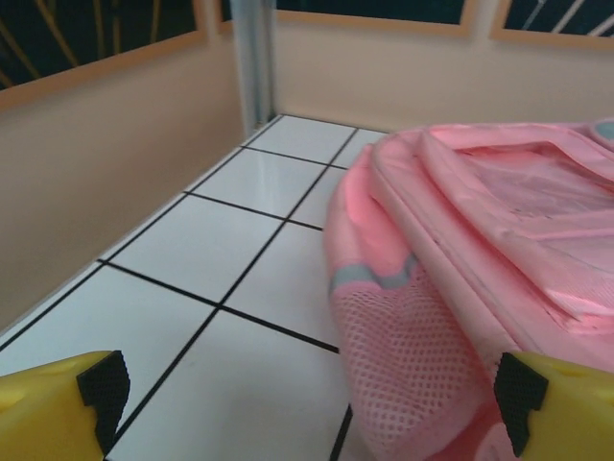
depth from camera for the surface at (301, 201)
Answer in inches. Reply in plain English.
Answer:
Roughly 13.6 inches.
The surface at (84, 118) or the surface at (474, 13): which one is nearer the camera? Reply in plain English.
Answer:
The surface at (84, 118) is closer to the camera.
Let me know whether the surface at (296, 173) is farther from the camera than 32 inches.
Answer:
no
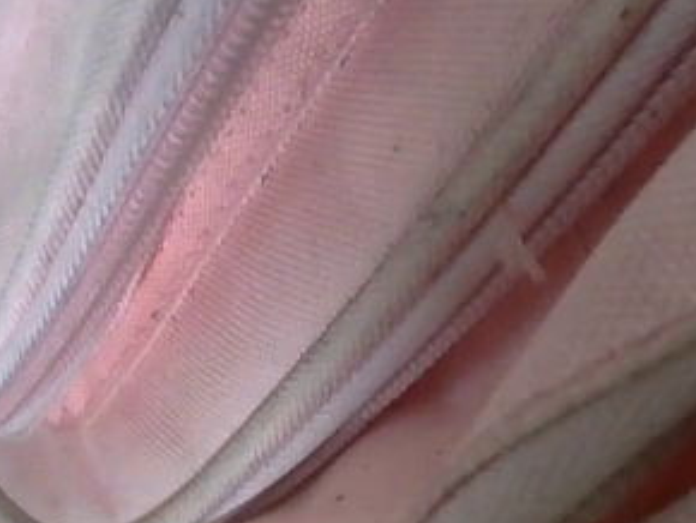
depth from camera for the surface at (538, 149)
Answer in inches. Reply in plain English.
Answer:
Roughly 3.7 inches.
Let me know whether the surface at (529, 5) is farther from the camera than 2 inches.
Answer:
yes
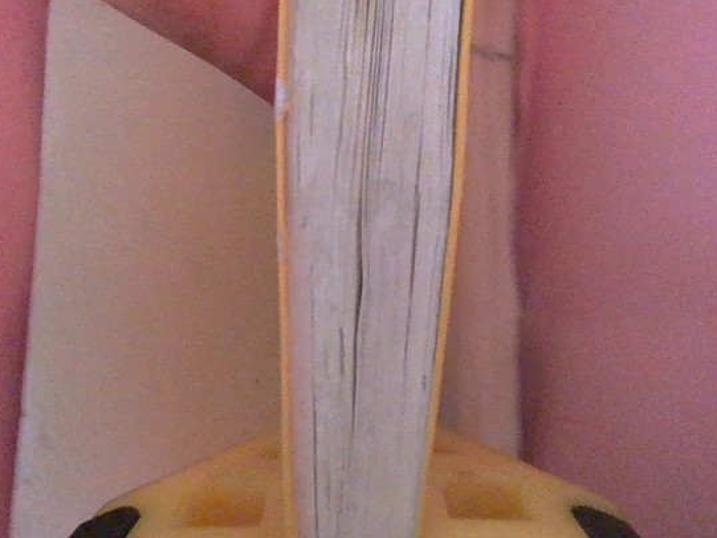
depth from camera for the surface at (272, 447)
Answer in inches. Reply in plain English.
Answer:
Roughly 3.1 inches.
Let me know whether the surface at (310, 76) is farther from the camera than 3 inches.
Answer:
no
